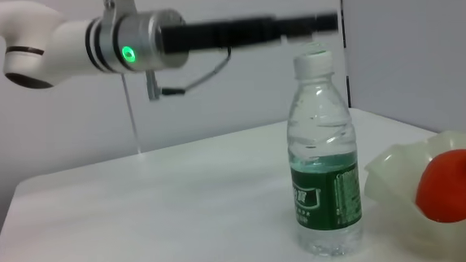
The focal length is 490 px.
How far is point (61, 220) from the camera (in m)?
0.599
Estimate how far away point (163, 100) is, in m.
0.848
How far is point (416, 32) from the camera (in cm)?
72.9
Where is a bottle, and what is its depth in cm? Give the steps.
Location: (321, 131)
Opposite edges: (314, 51), (331, 255)
Span in the image = sqrt((331 - 314)^2 + (255 - 51)^2) = 205 px
Real span: about 17.7 cm
Distance from the camera = focal length * real span / span in the image = 490 * 17.7 / 205 = 42.3 cm
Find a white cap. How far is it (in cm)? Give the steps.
Location: (314, 64)
Opposite edges: (294, 67), (332, 62)
Span in the image = sqrt((332 - 294)^2 + (67 - 62)^2) = 38 px
Real span: about 3.1 cm
Distance from the camera = focal length * real span / span in the image = 490 * 3.1 / 38 = 40.0 cm
